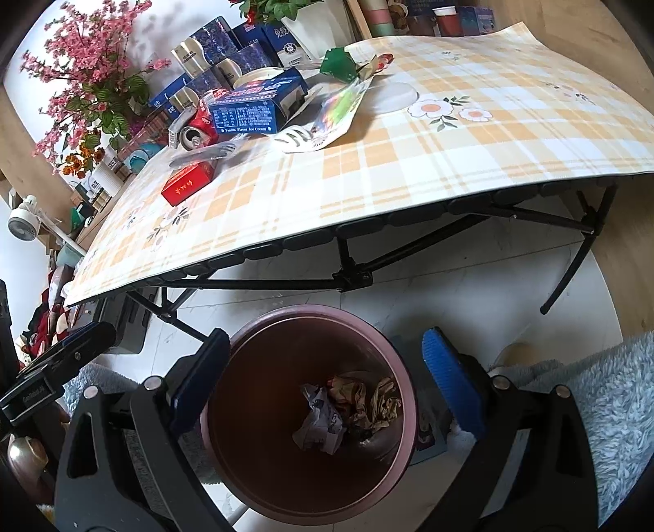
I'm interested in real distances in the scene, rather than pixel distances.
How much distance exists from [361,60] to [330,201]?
0.407 metres

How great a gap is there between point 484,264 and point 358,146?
572 mm

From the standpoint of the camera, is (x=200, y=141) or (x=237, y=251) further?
(x=200, y=141)

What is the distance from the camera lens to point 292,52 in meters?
0.631

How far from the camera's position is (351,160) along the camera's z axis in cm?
15.5

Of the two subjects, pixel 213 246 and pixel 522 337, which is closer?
pixel 213 246

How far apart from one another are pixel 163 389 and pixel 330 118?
21.5cm

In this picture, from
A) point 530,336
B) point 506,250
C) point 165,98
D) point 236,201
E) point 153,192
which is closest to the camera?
point 236,201

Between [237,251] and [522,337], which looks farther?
[522,337]

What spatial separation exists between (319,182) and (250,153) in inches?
4.72

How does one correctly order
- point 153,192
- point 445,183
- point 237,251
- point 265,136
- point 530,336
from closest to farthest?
point 445,183
point 237,251
point 265,136
point 153,192
point 530,336

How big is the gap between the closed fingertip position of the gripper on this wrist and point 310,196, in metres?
0.079

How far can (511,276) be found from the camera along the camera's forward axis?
0.520 meters

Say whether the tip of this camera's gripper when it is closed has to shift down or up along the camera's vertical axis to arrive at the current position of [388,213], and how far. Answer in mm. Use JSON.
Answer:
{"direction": "up", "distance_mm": 60}

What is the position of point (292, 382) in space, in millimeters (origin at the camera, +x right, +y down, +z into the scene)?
(-61, 207, 396)

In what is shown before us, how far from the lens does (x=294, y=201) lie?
151mm

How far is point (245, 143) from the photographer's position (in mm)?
256

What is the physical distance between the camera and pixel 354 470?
27.5 centimetres

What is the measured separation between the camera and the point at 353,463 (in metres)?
0.292

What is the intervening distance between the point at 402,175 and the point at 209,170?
0.638 ft

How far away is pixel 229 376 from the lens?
300 millimetres

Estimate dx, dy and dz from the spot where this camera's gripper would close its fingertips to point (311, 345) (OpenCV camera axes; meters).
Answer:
(-0.024, 0.083, 0.219)

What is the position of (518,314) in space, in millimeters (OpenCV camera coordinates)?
(455, 123, 465)

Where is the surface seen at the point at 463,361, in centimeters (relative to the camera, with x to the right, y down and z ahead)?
(5.0, 3.6, 7.7)

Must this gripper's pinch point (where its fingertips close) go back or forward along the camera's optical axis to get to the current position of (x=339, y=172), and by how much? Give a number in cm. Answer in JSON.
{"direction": "forward", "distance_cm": 2.2}

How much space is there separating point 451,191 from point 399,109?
4.51 inches

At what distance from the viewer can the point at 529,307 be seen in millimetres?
457
